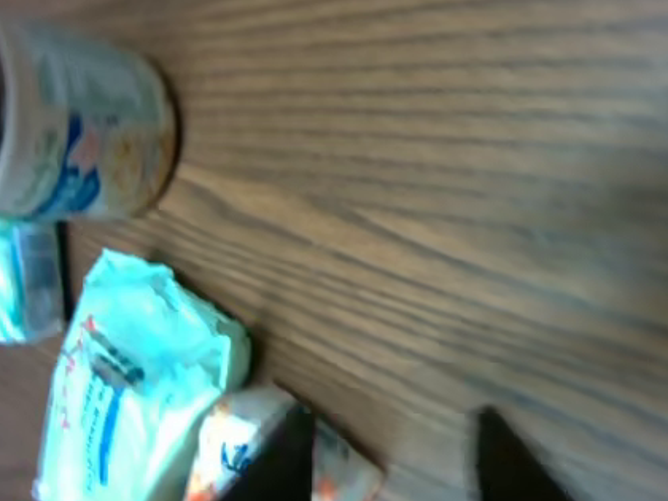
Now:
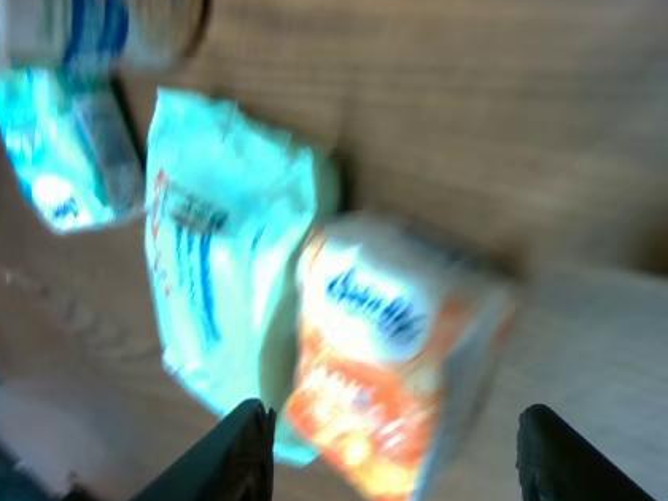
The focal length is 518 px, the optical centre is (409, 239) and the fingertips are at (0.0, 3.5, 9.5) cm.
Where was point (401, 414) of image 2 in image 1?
out of view
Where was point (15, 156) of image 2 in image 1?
out of view
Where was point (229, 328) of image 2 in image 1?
[119, 476]
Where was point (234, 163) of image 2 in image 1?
[160, 324]
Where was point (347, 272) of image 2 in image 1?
[242, 447]
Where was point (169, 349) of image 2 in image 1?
[44, 477]
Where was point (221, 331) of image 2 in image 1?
[110, 477]
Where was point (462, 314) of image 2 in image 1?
[333, 493]
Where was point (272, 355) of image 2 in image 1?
out of view
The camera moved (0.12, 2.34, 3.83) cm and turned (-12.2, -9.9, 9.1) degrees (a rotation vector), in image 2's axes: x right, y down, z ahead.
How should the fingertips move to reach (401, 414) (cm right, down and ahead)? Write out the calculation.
Same point in image 1: out of view, so can't triangulate
Estimated depth ≈ 12.7 cm
Right of the camera = (x - centre x) * depth / focal length = (401 - 409) * 12.7 / 518 = -0.2 cm
Down from the camera = (y - centre y) * depth / focal length = (414 - 239) * 12.7 / 518 = 4.3 cm
From the fingertips = (right, down, depth) - fingertips = (-0.2, 4.3, 12.7) - (0.0, 3.5, 9.5) = (-0.2, 0.8, 3.2) cm
Would the fingertips close on that exact spot? no
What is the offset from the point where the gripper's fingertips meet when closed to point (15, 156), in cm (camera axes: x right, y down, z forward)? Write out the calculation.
Same point in image 1: out of view, so can't triangulate
Estimated depth ≈ 20.9 cm
Right of the camera ≈ -16.1 cm
Down from the camera ≈ -3.4 cm
From the fingertips = (right, down, depth) - fingertips = (-16.1, -3.4, 20.9) - (0.0, 3.5, 9.5) = (-16.1, -6.9, 11.4) cm
Would the fingertips close on that exact spot? no
